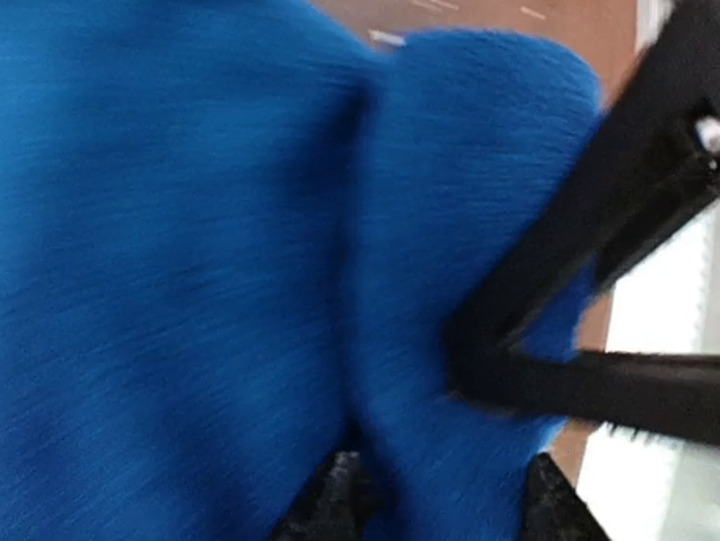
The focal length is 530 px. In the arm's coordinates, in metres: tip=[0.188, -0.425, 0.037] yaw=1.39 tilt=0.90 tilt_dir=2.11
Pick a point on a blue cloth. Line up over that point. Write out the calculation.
Blue cloth: at (205, 219)
Spot straight below the gripper: (435, 478)
Error right in the image ~ -0.039 m
Error up in the image ~ 0.049 m
Image right, in the arm's axes = (cos(yaw), sin(yaw)) = (cos(1.39), sin(1.39)) = (0.180, 0.984)
Image up, in the arm's axes = (-sin(yaw), cos(yaw)) = (-0.984, 0.180)
Move = error right * image right + error up * image up = -0.039 * (0.180, 0.984) + 0.049 * (-0.984, 0.180) = (-0.055, -0.030) m
New position = tip + move = (0.188, -0.425) + (-0.055, -0.030) = (0.133, -0.455) m
Length of the move = sqrt((-0.055)**2 + (-0.030)**2) = 0.063 m
Lined up before moving (within 0.02 m)? 0.063 >= 0.02, so no
